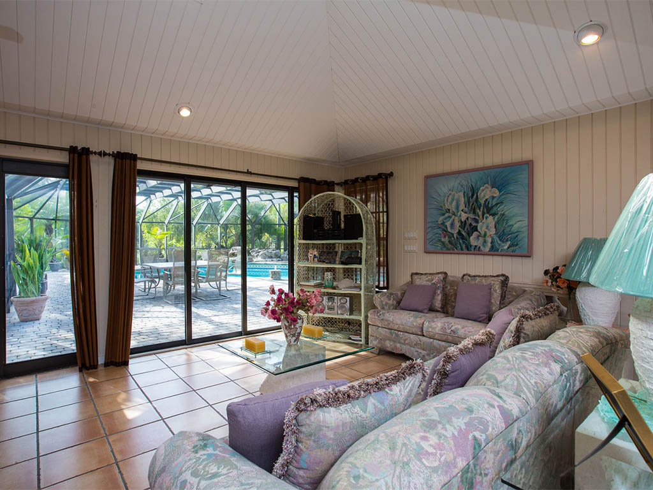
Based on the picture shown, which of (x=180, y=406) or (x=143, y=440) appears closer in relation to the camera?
(x=143, y=440)

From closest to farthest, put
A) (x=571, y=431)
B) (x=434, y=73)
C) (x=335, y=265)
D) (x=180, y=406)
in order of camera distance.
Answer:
(x=571, y=431) → (x=180, y=406) → (x=434, y=73) → (x=335, y=265)

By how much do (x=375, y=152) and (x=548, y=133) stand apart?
2105 mm

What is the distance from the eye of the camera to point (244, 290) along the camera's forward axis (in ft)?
16.6

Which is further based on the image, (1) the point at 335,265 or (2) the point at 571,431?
(1) the point at 335,265

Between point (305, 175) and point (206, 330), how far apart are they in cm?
262

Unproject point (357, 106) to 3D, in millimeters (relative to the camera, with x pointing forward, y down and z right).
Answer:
(4379, -1638, 365)

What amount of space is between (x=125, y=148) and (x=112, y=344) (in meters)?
2.12

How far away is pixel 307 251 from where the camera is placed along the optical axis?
5598 mm

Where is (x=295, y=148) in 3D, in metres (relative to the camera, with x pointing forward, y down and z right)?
(5.11, -1.33, -0.43)

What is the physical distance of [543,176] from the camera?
12.8ft

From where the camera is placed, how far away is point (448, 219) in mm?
4629

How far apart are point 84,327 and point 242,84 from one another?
116 inches

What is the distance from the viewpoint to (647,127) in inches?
128

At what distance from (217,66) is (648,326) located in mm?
3684

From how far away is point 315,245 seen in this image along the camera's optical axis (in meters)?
5.66

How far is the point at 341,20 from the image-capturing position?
330 cm

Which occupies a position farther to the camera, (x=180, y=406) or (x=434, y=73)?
(x=434, y=73)

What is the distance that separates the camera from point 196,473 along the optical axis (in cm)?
104

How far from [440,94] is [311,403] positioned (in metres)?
3.61

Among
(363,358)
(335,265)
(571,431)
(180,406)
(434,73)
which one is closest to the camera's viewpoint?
(571,431)

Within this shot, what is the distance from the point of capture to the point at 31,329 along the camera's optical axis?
366cm

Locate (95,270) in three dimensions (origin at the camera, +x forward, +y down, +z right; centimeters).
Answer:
(386, 27, -241)
